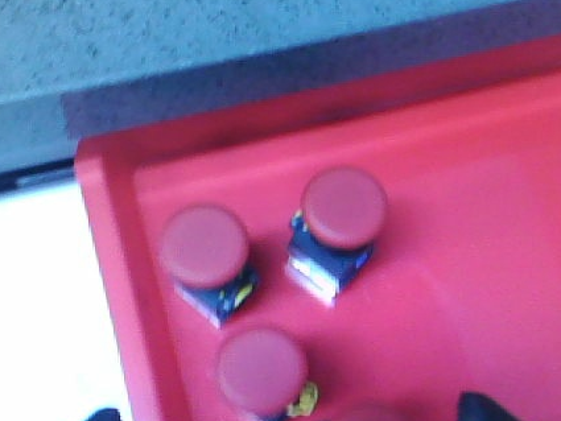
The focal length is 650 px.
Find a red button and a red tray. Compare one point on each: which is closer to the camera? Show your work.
Red button: at (205, 239), depth ≈ 27.1 cm
Red tray: at (536, 276), depth ≈ 35.5 cm
Compare the depths: 27.1 < 35.5
Answer: red button
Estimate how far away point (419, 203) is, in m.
0.365
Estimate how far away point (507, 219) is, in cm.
36.4
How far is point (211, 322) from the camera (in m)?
0.339
